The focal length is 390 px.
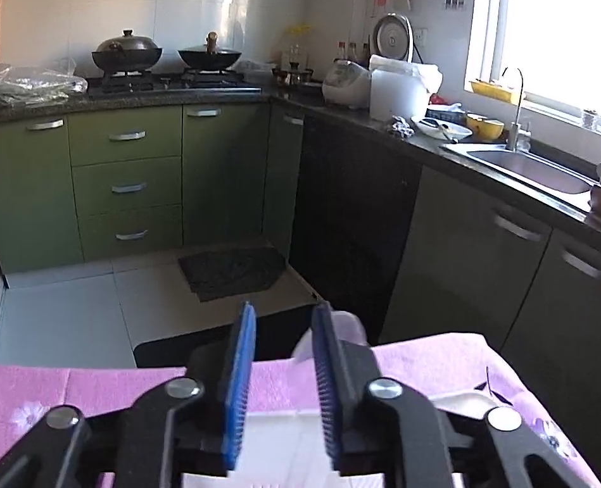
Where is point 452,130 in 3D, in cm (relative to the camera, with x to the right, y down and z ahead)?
(48.2, -35.1, 112.4)

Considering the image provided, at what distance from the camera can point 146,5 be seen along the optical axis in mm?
1577

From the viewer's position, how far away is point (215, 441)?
68 millimetres

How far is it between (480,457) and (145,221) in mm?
1712

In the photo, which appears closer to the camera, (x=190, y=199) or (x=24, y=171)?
(x=24, y=171)

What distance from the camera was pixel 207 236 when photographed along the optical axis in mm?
1823

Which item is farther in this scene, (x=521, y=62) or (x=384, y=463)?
(x=521, y=62)

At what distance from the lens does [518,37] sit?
48.65 inches

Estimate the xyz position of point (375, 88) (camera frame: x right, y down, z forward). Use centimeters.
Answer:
(25.9, -52.3, 123.4)

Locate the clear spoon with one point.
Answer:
(308,444)

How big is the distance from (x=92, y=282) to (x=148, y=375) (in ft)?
4.808

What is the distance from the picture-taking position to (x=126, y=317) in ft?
4.682

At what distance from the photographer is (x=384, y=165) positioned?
1115mm

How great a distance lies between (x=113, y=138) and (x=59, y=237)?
49.6 centimetres

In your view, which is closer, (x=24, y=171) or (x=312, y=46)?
(x=24, y=171)

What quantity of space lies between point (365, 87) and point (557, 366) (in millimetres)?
1089

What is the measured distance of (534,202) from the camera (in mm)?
719

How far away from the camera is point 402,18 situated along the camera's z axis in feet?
4.365
